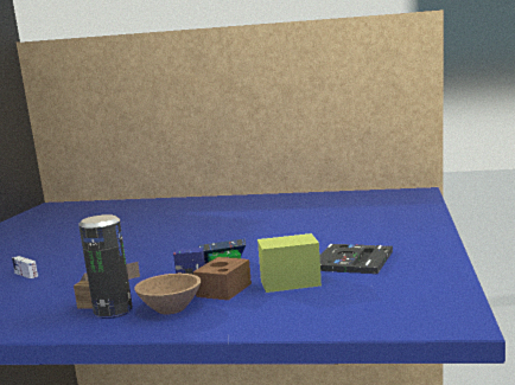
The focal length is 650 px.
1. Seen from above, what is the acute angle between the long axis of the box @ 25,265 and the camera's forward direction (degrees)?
Approx. 45°.
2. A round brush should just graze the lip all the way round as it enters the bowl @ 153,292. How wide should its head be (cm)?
Approx. 8 cm.
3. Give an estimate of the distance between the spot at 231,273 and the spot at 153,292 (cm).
Approx. 11 cm.
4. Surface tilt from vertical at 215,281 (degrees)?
Approx. 0°.
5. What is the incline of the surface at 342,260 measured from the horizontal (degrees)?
Approx. 3°.
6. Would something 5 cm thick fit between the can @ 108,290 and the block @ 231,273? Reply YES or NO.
YES.
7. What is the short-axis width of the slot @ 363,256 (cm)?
Approx. 2 cm.
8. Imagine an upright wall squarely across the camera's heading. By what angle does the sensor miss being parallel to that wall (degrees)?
Approx. 11°.
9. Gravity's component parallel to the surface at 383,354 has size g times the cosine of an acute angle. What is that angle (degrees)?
Approx. 0°.
